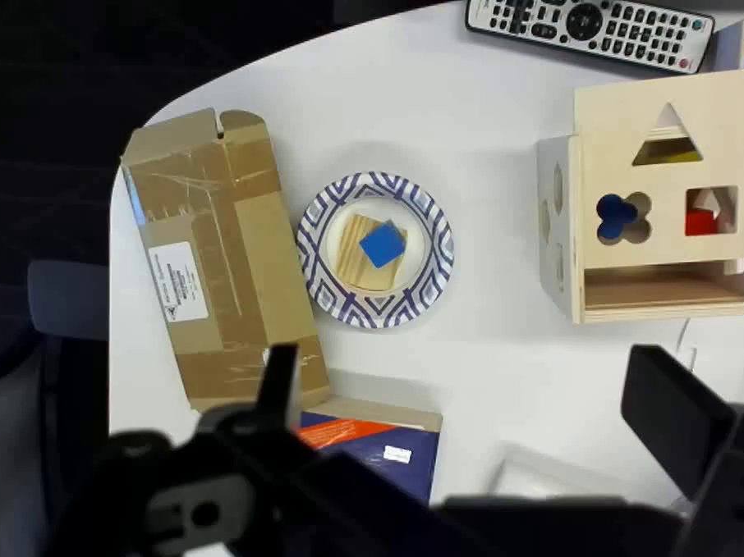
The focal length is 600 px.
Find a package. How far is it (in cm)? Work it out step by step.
Pixel: (227, 262)
Endpoints: (187, 114), (254, 388)
Size in pixels = sqrt((254 - 187)**2 + (388 - 114)**2) = 282 px
Real size ~ 26.2 cm
Distance from the camera = focal length * real size / size in pixels = 600 * 26.2 / 282 = 55.7 cm
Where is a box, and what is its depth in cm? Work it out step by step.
Pixel: (668, 208)
Endpoints: (653, 79), (666, 316)
Size in pixels = sqrt((666 - 653)**2 + (316 - 79)**2) = 237 px
Real size ~ 17.1 cm
Distance from the camera = focal length * real size / size in pixels = 600 * 17.1 / 237 = 43.3 cm
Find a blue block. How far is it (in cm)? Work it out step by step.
Pixel: (383, 244)
Endpoints: (367, 256), (400, 233)
Size in pixels = sqrt((400 - 367)**2 + (256 - 233)**2) = 40 px
Real size ~ 3.8 cm
Distance from the camera = focal length * real size / size in pixels = 600 * 3.8 / 40 = 57.0 cm
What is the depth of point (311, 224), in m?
0.583
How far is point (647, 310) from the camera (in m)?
0.448
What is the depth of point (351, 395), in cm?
64.3
